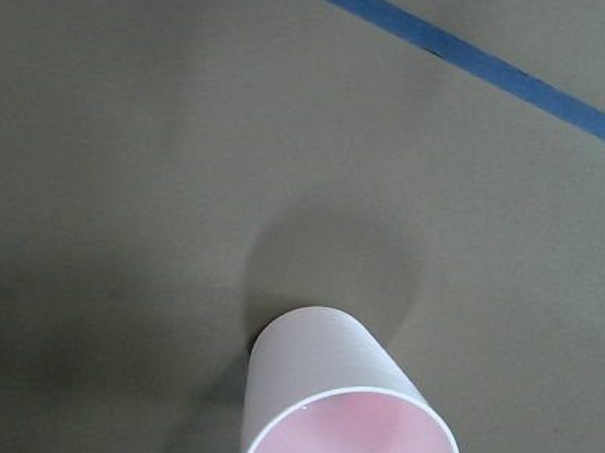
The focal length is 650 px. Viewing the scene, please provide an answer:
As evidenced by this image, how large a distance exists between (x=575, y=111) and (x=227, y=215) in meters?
0.16

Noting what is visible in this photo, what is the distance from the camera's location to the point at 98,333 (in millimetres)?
288

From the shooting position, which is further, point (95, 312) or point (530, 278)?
point (530, 278)

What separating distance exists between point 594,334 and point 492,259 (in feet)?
0.23

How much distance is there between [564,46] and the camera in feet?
0.90

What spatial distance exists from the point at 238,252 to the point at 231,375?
0.06m

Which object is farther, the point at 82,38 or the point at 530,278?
the point at 530,278

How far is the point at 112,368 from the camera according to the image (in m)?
0.29

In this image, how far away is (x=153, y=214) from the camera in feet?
0.90

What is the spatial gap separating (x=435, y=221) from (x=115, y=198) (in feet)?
0.46

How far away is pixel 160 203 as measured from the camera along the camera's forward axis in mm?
272

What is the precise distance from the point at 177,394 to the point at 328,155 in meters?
0.13

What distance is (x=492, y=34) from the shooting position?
0.880ft

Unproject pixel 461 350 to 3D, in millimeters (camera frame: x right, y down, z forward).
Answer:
(75, 59, 320)

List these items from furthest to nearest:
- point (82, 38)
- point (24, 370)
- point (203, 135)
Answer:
point (24, 370), point (203, 135), point (82, 38)

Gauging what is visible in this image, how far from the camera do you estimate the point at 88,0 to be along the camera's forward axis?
9.45 inches

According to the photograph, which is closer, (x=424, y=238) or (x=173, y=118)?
(x=173, y=118)

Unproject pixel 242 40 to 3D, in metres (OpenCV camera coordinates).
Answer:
(-0.023, -0.073, 0.254)

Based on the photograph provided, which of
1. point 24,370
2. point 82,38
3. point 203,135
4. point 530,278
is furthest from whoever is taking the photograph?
point 530,278

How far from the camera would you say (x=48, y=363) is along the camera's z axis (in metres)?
0.29

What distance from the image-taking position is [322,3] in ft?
0.83

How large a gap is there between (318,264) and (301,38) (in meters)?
0.10

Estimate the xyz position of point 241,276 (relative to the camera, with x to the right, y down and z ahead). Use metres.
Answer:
(-0.027, 0.022, 0.289)
